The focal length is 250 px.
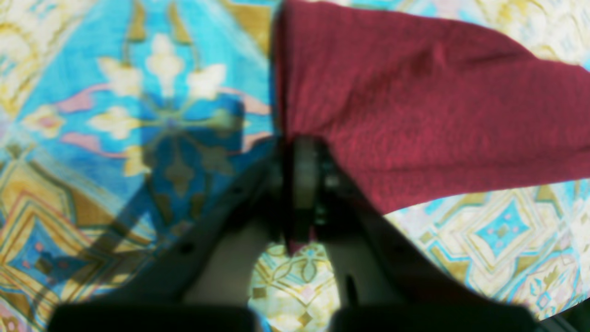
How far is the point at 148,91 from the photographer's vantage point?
0.273 feet

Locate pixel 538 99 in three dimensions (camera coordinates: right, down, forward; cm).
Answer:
(11.5, -3.3, 11.9)

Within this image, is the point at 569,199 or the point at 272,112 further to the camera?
the point at 569,199

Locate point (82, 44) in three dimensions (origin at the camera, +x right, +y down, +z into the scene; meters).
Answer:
(-0.066, -0.038, 0.076)

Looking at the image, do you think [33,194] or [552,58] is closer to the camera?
[33,194]

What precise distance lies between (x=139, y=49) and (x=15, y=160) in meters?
0.06

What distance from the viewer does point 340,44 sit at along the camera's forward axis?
0.10 m

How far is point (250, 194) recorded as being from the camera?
81 millimetres

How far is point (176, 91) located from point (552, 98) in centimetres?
16.9

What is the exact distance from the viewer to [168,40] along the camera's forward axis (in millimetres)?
80

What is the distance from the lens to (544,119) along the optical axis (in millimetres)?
122

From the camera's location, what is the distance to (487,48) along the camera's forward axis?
10.7 centimetres

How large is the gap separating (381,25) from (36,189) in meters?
0.14

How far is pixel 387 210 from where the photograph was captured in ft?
0.36

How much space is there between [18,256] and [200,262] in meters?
0.09

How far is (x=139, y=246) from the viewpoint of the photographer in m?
0.10

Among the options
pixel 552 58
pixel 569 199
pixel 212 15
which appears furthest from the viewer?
pixel 569 199

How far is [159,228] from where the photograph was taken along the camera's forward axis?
98mm

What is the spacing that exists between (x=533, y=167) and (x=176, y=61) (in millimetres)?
173

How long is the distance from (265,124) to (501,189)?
0.12m

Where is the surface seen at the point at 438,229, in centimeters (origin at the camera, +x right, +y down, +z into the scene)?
(7.1, 3.1, 12.8)

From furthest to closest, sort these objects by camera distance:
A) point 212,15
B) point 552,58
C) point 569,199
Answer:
point 569,199, point 552,58, point 212,15

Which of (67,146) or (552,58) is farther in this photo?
(552,58)
